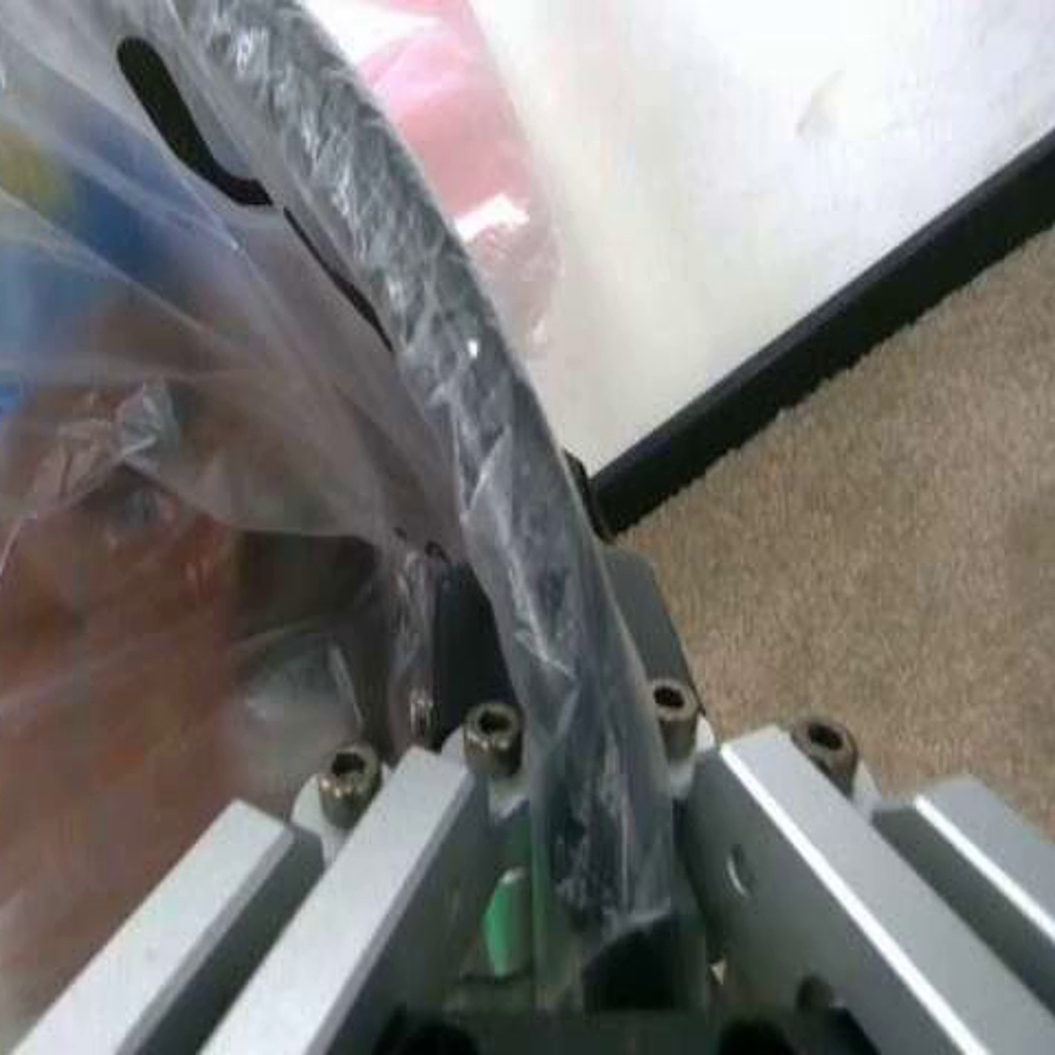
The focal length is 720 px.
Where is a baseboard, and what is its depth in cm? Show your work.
Pixel: (1034, 192)
Opposite edges: (853, 282), (892, 332)
Span in the image = √((892 - 853)² + (332 - 282)²) = 63 px
Actual span ≈ 4.4 cm
Distance from the camera = focal length · actual span / span in the image = 720 · 4.4 / 63 = 50.3 cm
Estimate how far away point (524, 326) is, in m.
0.347
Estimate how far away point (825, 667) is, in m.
0.422
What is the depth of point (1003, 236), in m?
0.469
